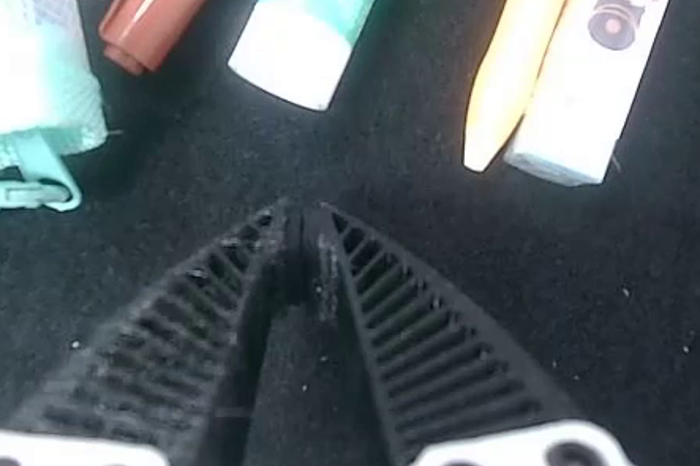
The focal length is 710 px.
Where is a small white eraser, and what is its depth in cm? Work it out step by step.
Position in the image: (610, 19)
Edge pixels: (563, 11), (651, 46)
Apparent span = √((651 - 563)² + (46 - 11)²) = 95 px
Real span ≈ 1.7 cm
Distance from the camera = focal length · real span / apparent span = 710 · 1.7 / 95 = 12.7 cm
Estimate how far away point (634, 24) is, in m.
0.134
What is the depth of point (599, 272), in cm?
14.1
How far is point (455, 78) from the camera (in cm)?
14.4
